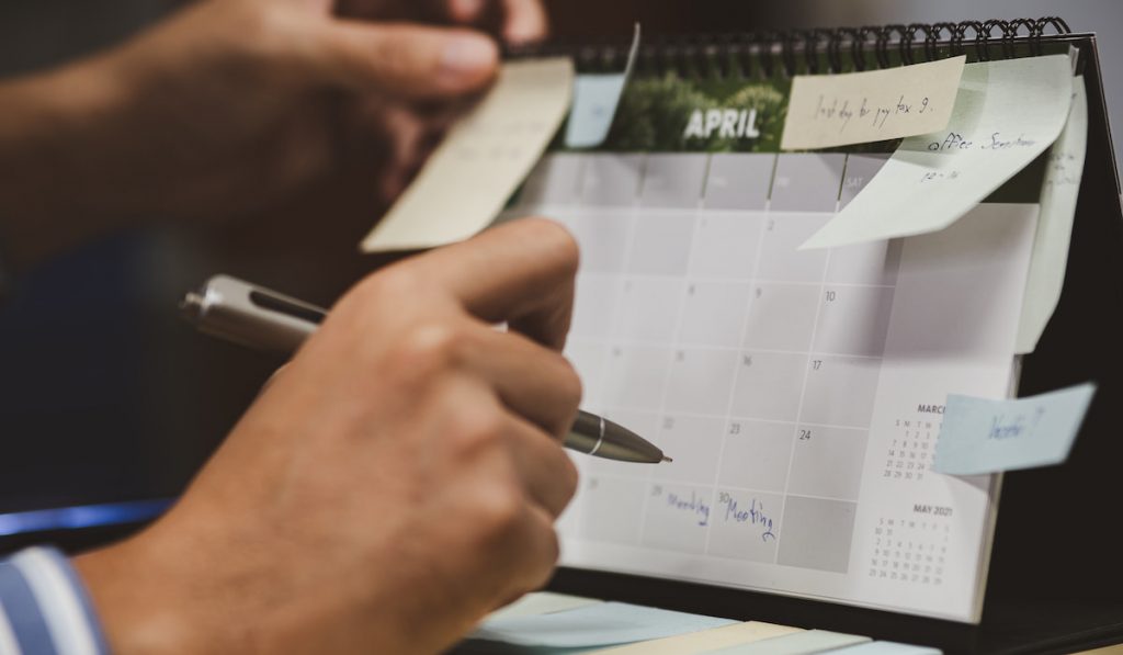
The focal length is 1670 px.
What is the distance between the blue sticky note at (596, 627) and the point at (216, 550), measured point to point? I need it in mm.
Straight line: 101 mm.
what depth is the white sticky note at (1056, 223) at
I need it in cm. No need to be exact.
Looks like 41 cm.
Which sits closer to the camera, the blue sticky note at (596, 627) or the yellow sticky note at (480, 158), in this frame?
The blue sticky note is in front.
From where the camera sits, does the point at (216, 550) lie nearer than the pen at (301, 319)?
Yes
